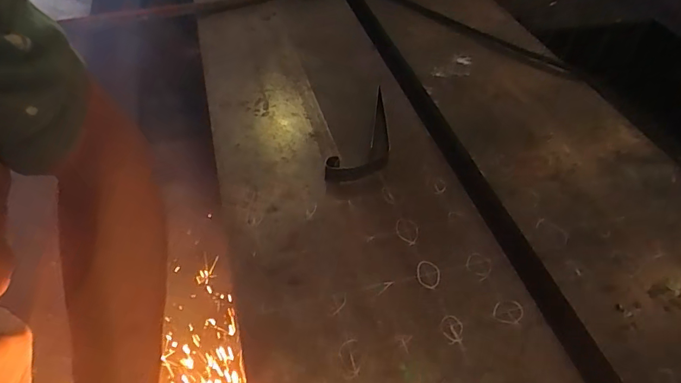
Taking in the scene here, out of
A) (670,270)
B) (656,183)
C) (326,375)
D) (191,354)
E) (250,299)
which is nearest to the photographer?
(326,375)

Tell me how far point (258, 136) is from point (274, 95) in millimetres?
135

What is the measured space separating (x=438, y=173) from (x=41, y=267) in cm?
58.3

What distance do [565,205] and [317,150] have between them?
1.426 ft

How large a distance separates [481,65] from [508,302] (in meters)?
0.64

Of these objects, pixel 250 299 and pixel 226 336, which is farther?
pixel 226 336

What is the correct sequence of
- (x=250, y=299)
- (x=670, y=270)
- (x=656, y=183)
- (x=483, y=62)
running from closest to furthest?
(x=250, y=299)
(x=670, y=270)
(x=656, y=183)
(x=483, y=62)

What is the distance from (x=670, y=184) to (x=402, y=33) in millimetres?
714

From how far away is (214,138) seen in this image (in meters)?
0.78

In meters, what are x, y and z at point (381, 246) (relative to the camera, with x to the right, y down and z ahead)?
(0.061, 0.081, 0.641)

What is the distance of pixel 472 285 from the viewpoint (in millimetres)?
609

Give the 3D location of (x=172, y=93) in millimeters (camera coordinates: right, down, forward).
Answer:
(-513, -299, 1313)

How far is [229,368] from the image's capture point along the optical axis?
869mm

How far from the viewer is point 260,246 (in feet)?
2.08

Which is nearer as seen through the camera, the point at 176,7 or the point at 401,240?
the point at 401,240

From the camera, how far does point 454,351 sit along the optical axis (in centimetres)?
54.6

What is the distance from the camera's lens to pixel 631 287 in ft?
2.04

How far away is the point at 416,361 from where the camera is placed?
1.759 feet

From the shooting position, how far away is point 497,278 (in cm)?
62.0

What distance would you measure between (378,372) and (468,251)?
0.23m

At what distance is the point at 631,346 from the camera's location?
0.56 m

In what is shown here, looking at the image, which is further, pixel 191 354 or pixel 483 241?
pixel 191 354

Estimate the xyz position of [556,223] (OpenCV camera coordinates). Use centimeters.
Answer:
(34.5, 5.2, 68.8)
